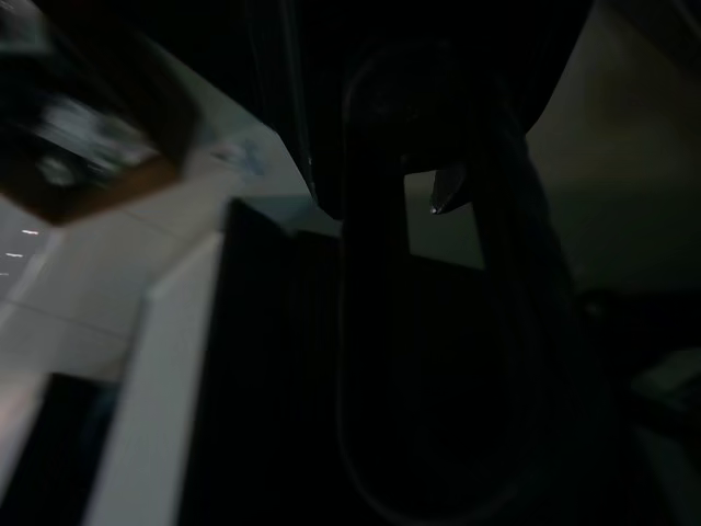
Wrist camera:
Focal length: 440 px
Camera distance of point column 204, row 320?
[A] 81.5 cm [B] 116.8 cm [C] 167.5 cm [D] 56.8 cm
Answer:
A
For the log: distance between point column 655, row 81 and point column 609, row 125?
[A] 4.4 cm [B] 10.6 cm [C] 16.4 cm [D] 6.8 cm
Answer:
B
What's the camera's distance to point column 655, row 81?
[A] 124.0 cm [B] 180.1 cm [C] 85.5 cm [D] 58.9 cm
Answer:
C
